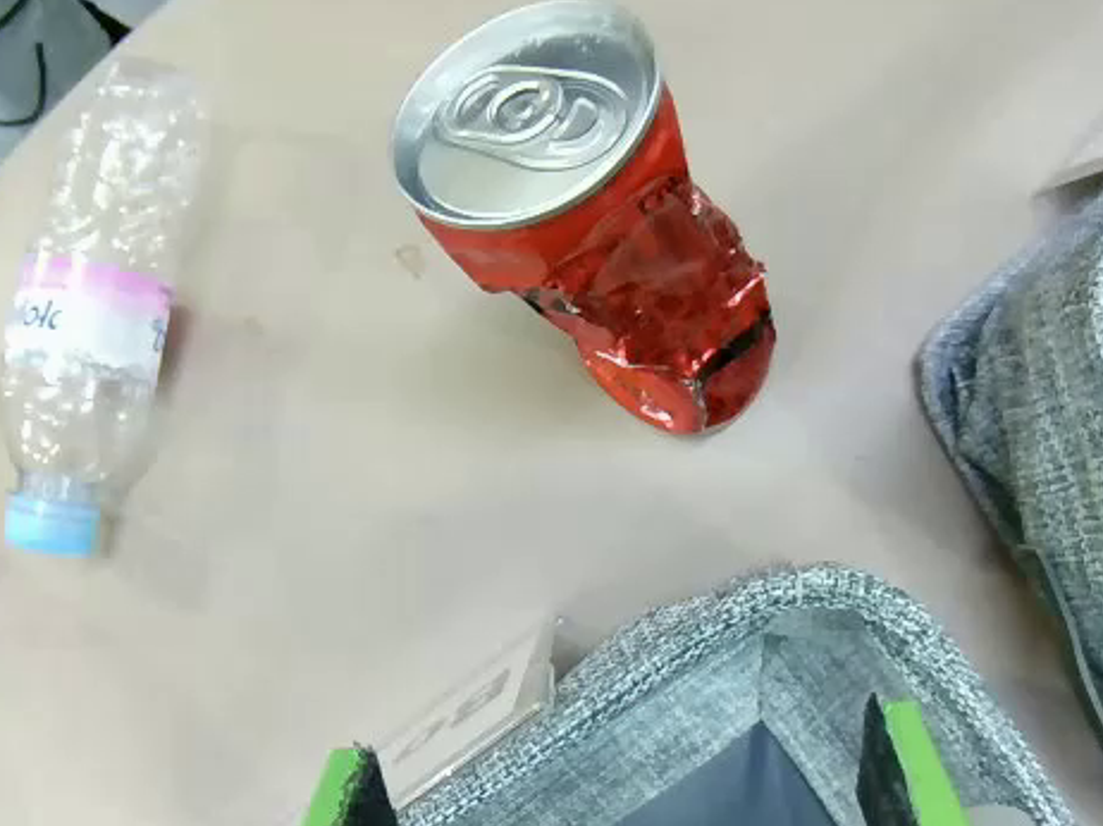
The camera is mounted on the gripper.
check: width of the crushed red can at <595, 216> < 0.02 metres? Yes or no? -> no
